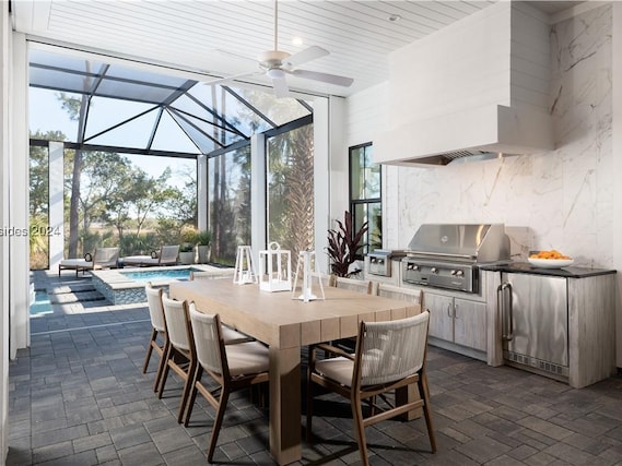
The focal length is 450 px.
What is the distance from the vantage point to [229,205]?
11647 mm

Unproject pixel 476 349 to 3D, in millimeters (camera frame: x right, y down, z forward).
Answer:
(1487, 1053, 4047)

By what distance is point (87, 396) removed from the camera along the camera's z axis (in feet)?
10.8

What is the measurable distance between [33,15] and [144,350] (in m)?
3.21

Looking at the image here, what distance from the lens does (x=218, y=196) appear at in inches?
485

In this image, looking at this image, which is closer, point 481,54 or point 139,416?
point 139,416

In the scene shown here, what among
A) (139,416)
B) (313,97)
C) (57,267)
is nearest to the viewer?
(139,416)

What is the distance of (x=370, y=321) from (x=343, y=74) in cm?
397

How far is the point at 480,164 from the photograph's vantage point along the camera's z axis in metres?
4.71

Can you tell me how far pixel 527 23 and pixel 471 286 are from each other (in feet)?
7.74

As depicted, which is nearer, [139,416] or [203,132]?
[139,416]

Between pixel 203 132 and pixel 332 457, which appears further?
pixel 203 132

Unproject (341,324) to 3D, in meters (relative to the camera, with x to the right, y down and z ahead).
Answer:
(0.17, 0.50, 2.46)

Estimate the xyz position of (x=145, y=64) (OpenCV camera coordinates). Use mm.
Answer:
(-1888, -1928, 5259)

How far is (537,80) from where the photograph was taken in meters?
4.01

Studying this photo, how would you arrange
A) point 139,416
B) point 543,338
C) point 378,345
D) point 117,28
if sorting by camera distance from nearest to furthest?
point 378,345 → point 139,416 → point 543,338 → point 117,28

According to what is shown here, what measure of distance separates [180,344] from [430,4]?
11.2ft

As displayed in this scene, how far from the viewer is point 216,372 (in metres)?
2.51

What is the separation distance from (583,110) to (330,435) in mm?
3391

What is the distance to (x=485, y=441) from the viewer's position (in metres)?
2.51

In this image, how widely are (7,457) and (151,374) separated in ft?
4.43

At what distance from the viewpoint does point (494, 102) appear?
393 centimetres

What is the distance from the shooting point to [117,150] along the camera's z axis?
11.8m
